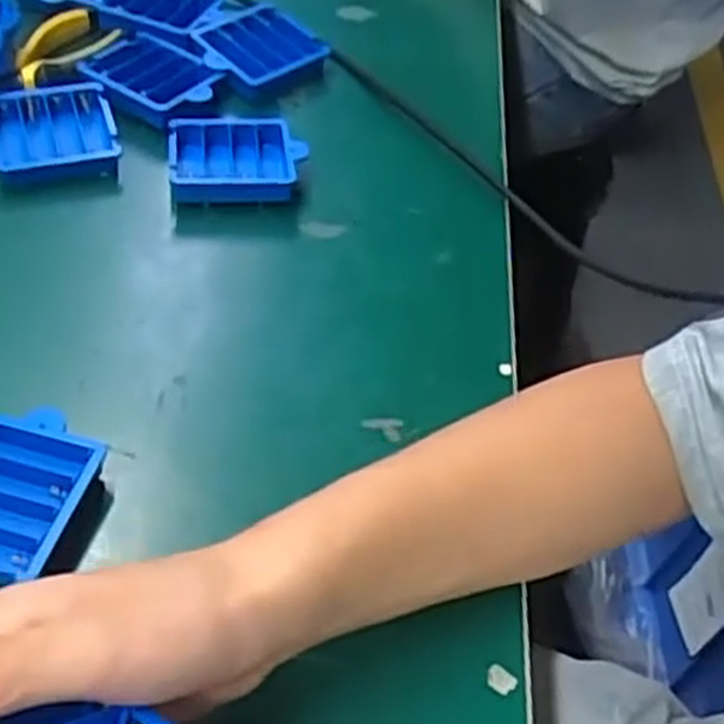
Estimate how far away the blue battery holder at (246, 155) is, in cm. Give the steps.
Edge pixels: (167, 159), (307, 155)
Actual size ≈ 8.1 cm
Size in the image = sqrt((307 - 167)^2 + (159 - 155)^2) = 140 px
Focal length ≈ 940 px
Distance = focal length * actual size / size in the image = 940 * 8.1 / 140 = 54.4 cm
